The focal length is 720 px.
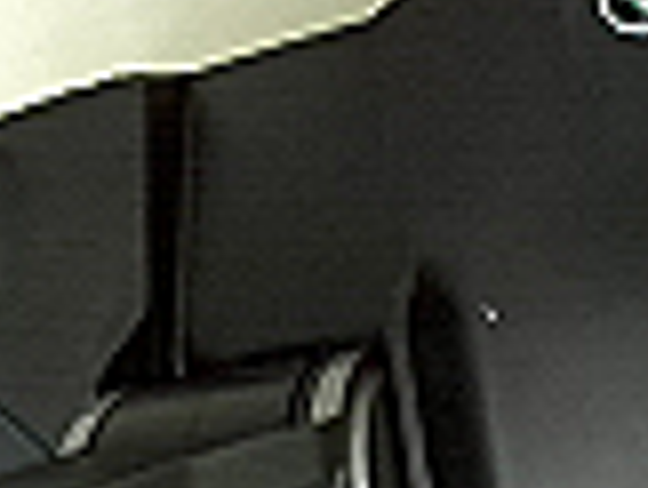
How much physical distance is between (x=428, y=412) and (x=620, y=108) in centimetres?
20.3

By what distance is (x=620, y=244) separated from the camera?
15.20 inches

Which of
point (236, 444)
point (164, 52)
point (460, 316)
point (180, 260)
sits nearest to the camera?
point (236, 444)

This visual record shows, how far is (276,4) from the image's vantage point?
0.840 meters

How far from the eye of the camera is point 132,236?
0.546 m

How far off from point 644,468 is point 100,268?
38.8 cm

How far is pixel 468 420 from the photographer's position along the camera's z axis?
395 mm

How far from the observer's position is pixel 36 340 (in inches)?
22.51

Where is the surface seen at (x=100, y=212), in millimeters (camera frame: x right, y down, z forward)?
(-158, -24, 565)

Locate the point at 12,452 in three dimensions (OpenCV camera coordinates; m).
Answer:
(-0.212, 0.144, 0.565)

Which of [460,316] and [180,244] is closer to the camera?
[460,316]

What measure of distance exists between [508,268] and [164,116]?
30.1 centimetres

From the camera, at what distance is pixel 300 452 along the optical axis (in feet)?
1.106

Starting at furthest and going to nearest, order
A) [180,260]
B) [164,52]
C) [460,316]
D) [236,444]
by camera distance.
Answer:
[164,52], [180,260], [460,316], [236,444]

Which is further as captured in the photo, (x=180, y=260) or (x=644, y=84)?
(x=180, y=260)

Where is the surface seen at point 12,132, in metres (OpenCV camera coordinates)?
(-0.239, -0.090, 0.620)

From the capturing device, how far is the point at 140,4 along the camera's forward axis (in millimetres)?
919

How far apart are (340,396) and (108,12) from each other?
733mm

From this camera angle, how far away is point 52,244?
582 millimetres

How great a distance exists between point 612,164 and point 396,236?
14.7 centimetres

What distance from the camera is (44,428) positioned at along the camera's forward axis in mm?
553

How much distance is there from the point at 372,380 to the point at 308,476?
5.8 centimetres
